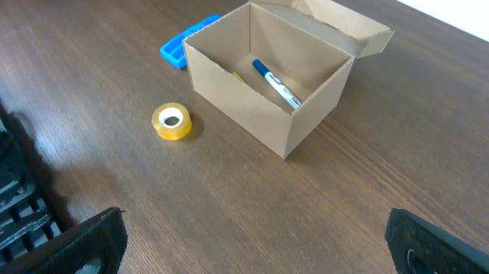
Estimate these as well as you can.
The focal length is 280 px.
- In 3D, how far are the fingertips from the blue marker at (273,80)? No need to be exact.
- About 375mm from the blue marker at (273,80).
